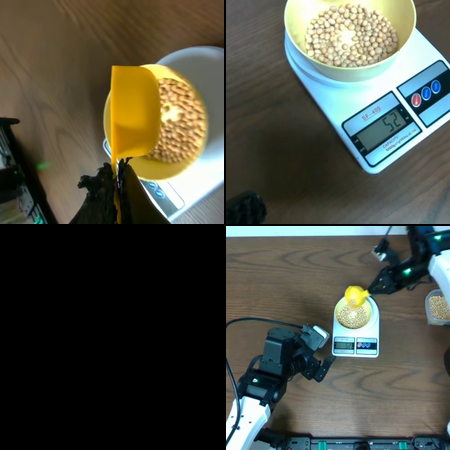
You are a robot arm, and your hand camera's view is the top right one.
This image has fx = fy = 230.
What move do the gripper fingers need, in their own frame, to reach the beans located at x=349, y=35 in metres? -> left 0.022, up 0.053, forward 0.182
Need depth of the scale located at x=440, y=105 from the camera. In metres, please. -> 0.250
left shift needed to align gripper with the scale located at x=440, y=105? Yes or no? -> No
